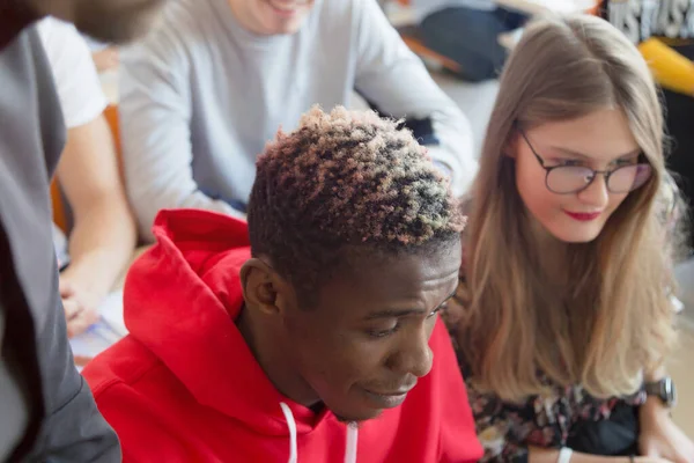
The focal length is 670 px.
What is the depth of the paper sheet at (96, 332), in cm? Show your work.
Opposite edges: (121, 289), (80, 371)
True size ≈ 15.3 cm
Size in pixels = √((121 - 80)² + (371 - 289)²) = 92 px
Depth = focal length · true size / size in pixels = 670 · 15.3 / 92 = 111.4 cm
